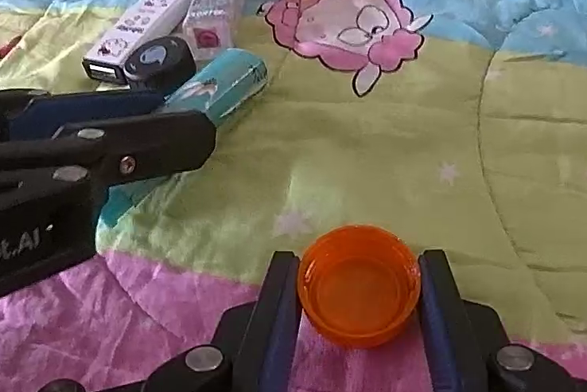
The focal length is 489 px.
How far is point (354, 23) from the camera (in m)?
0.215
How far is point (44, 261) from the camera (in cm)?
7.7
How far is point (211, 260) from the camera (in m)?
0.138
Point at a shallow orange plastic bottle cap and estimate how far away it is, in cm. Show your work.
Position in the image: (358, 283)
Opposite edges: (358, 224), (358, 348)
Span in pixels = 348 - 224 = 124 px
True span: about 3.1 cm
Depth = focal length * true span / span in pixels = 489 * 3.1 / 124 = 12.2 cm
